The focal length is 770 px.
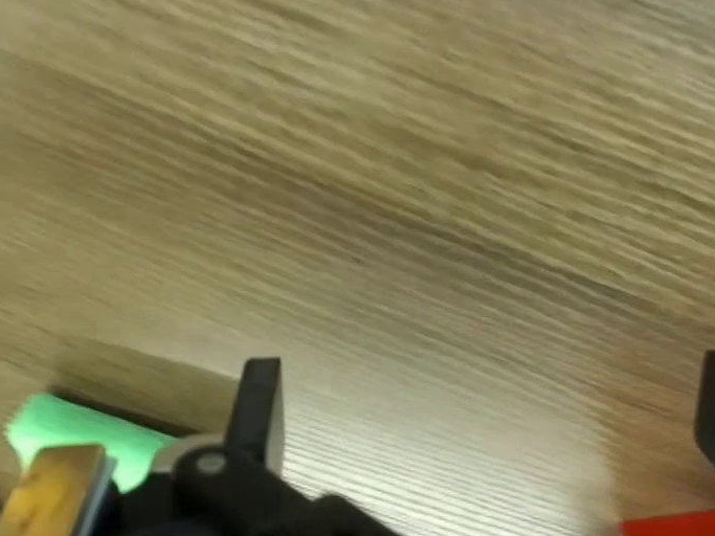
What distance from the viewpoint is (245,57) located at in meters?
0.252

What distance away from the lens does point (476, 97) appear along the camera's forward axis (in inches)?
9.84

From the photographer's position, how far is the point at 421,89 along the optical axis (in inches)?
9.87

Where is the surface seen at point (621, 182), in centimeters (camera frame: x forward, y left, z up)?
(25.5, -8.8, 2.8)

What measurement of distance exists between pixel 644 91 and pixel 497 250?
0.069 meters

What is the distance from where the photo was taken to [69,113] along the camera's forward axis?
0.878 feet

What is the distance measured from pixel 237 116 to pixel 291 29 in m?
0.035

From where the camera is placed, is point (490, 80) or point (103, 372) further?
point (103, 372)

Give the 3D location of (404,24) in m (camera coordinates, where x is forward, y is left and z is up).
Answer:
(0.243, -0.015, 0.076)

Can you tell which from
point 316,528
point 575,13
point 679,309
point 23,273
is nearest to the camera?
point 316,528

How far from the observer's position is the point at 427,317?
0.920ft

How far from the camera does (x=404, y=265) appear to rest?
275 millimetres

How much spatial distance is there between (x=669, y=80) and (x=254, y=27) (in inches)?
5.17

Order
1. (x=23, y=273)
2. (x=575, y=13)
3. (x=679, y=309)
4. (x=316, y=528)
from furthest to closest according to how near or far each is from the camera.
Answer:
1. (x=23, y=273)
2. (x=679, y=309)
3. (x=575, y=13)
4. (x=316, y=528)

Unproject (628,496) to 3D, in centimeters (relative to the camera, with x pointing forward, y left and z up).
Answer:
(29.5, -10.5, -8.9)

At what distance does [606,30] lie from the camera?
23.8 centimetres

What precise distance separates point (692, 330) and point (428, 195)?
105mm

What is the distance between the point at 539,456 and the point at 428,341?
0.212 feet

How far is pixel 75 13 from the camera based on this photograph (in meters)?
0.252

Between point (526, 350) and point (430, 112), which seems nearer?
point (430, 112)

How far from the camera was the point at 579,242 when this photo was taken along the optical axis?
26.4 cm

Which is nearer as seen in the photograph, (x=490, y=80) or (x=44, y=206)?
(x=490, y=80)

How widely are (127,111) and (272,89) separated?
5.2 cm
